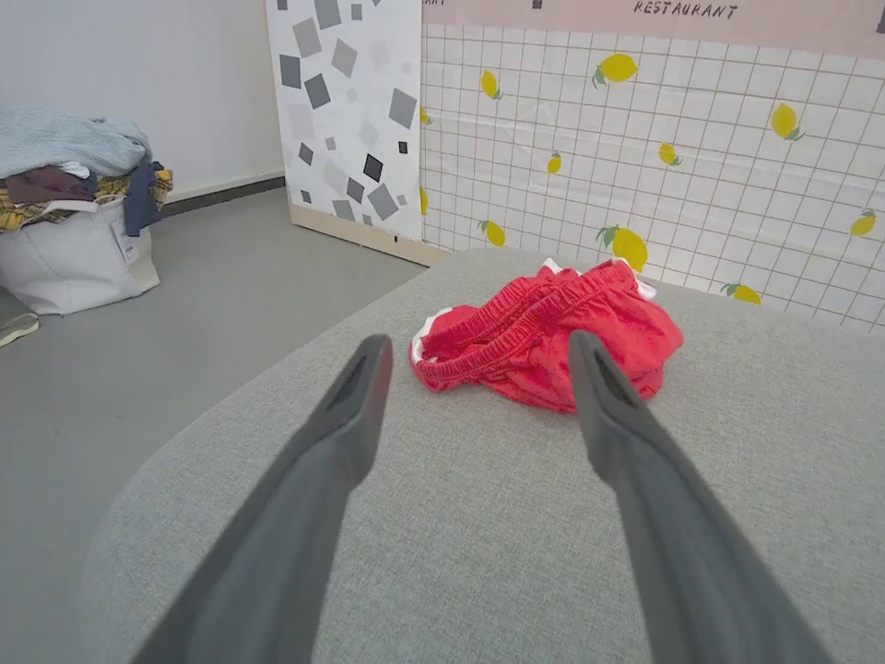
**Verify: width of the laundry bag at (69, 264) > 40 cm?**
no

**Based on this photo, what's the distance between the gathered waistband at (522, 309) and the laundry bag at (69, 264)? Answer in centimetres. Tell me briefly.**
Straight line: 119.4 cm.

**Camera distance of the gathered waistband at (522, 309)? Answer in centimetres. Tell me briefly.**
Close to 31.6 cm.

